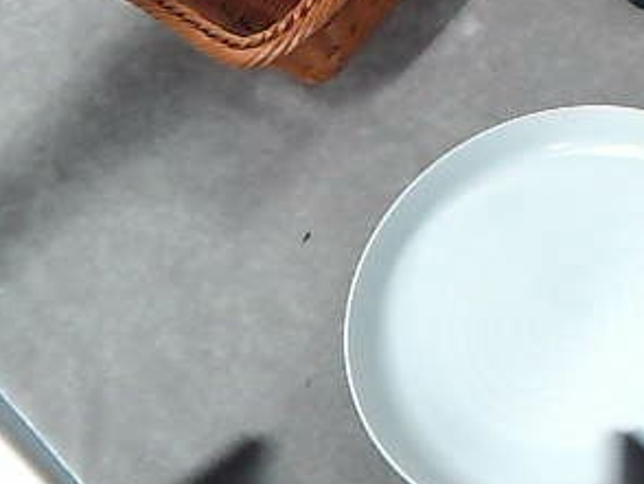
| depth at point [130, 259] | 0.525 m. |
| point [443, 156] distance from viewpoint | 0.441 m. |
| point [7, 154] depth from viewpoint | 0.611 m. |
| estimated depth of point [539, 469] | 0.369 m. |
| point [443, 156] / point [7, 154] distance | 0.293 m. |
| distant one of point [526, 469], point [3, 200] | Point [3, 200]. |
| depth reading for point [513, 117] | 0.461 m. |
